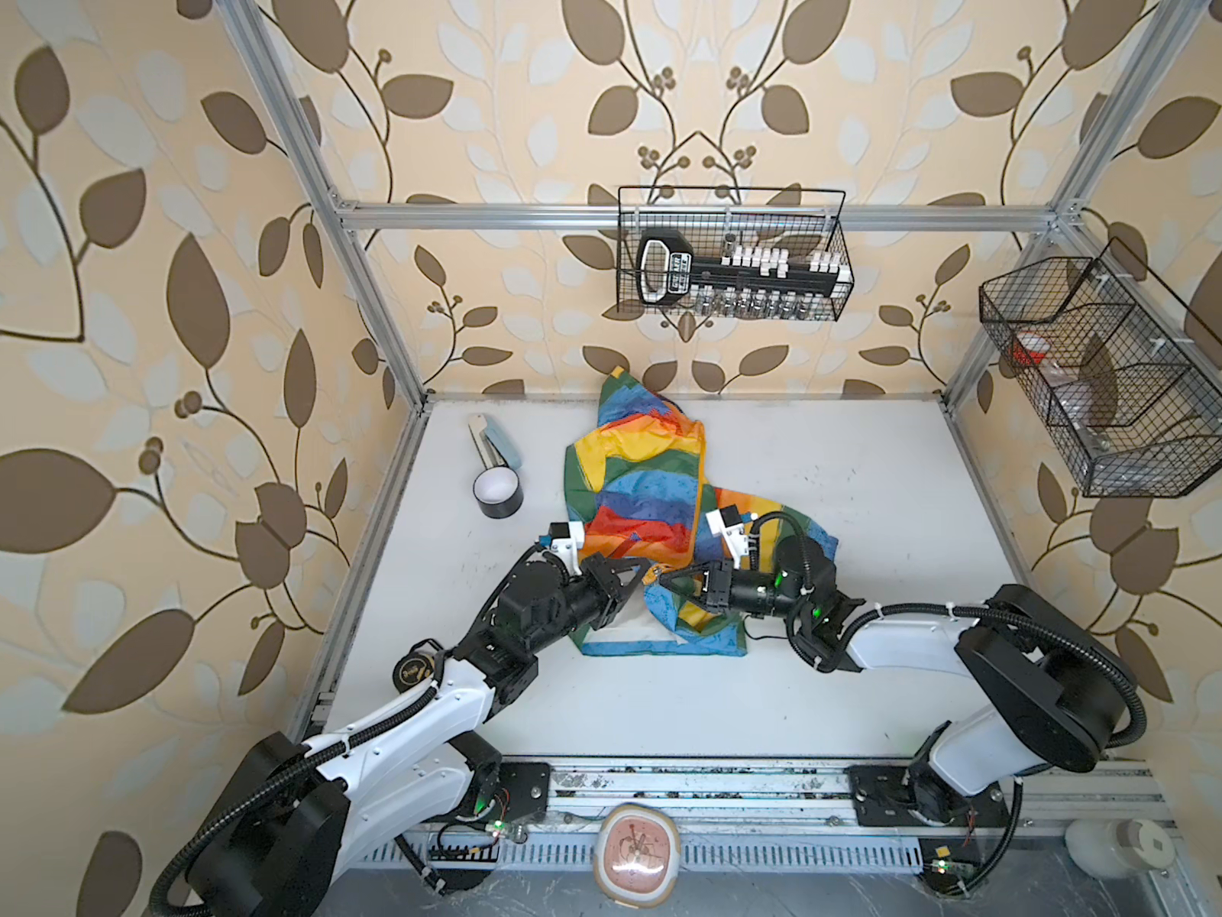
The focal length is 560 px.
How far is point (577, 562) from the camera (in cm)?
73.6
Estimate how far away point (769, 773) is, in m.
0.779
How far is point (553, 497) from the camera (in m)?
1.065
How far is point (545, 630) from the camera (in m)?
0.670
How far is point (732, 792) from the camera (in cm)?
76.9
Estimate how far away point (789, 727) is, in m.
0.821
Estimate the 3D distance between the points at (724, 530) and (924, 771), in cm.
36.5
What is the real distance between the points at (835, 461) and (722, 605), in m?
0.521
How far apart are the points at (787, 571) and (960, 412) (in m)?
0.841
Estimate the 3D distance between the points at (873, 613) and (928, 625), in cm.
7.3
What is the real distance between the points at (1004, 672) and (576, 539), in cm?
50.2
